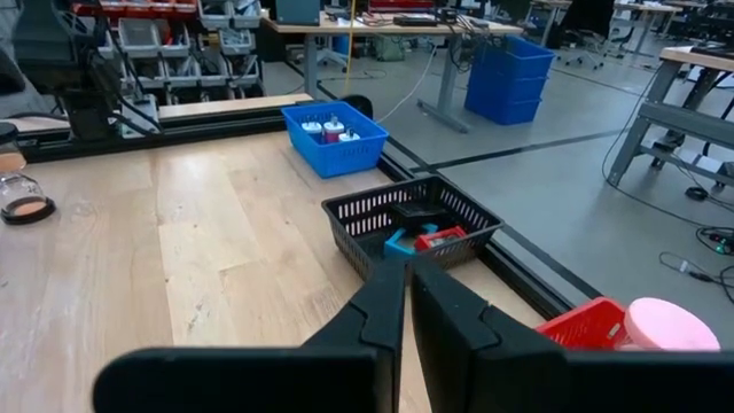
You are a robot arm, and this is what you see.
Query: What's the depth of the surface at (247, 57) in this frame? Use m. No need to be exact. Return JSON.
Result: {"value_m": 2.1}
Query: Tell me which of the surface at (18, 313) and the surface at (465, 85) is more distant from the lens. Return JSON.
Result: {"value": "surface at (465, 85)"}
Query: How far away from the viewer does the surface at (490, 86) sit? Use m. No need to be exact. Return JSON.
Result: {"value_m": 3.0}
Query: Report the point-to-point distance between the surface at (465, 85) and the surface at (516, 332). Use m. No need to be exact. Return JSON.
Result: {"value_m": 3.9}
Query: Find the distance between the surface at (602, 115) and the camera. Use m. No need to be exact. Return JSON.
Result: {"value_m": 3.5}
